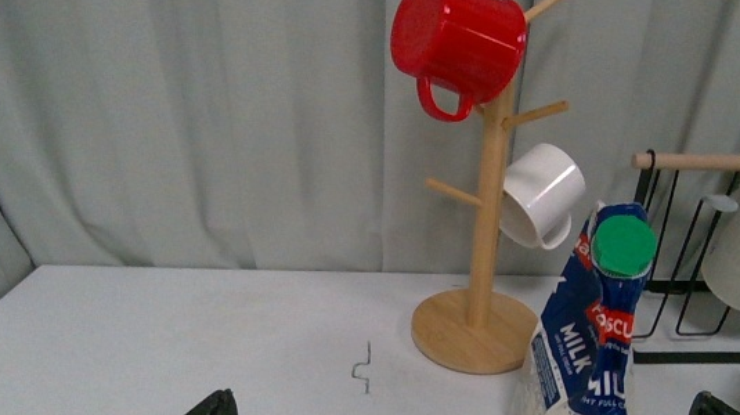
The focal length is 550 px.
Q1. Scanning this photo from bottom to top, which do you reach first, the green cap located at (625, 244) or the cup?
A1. The green cap.

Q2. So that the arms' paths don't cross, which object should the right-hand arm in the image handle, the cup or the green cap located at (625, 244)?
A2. The green cap.

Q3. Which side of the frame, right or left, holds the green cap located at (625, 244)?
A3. Right.

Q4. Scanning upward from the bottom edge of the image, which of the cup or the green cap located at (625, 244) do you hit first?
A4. The green cap.

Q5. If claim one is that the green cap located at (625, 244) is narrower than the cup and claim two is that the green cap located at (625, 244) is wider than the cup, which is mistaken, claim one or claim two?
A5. Claim two.

